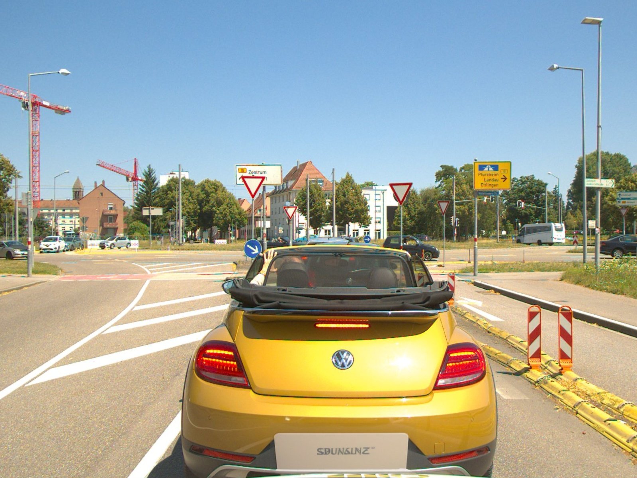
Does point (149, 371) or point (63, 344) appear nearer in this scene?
point (149, 371)

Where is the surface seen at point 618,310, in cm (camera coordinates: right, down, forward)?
(594, 134, 1250)

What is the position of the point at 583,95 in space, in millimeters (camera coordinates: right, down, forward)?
(13559, -7010, 32367)

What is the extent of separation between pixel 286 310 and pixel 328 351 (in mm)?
378

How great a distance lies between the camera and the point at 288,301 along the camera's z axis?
12.0ft

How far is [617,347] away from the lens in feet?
29.7

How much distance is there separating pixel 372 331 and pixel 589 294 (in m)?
14.0

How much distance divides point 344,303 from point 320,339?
371 mm

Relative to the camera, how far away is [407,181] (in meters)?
21.5

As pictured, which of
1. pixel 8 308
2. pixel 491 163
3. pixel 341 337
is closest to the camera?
pixel 341 337

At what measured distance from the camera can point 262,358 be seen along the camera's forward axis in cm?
334

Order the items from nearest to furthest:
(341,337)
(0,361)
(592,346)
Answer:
1. (341,337)
2. (0,361)
3. (592,346)

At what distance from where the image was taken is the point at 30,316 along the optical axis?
45.0 ft

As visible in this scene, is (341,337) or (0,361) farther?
(0,361)

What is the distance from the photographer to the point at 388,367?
10.6ft

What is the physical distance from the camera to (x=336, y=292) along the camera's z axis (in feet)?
12.5

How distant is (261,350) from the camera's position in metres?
3.40

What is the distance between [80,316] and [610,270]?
15.0 metres

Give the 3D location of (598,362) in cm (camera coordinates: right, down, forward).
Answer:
(353, 149, 799)

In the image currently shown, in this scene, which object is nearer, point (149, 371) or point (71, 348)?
point (149, 371)

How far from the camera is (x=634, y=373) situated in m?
7.29

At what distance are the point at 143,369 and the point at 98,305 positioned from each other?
338 inches

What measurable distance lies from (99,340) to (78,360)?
5.30 ft
